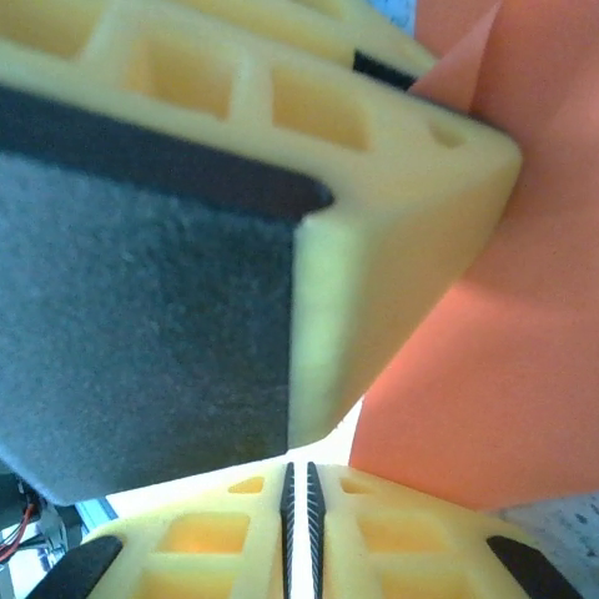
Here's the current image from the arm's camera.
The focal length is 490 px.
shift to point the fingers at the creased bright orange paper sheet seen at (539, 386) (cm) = right 3.3, up 3.2
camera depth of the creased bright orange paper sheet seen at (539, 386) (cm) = 6.7
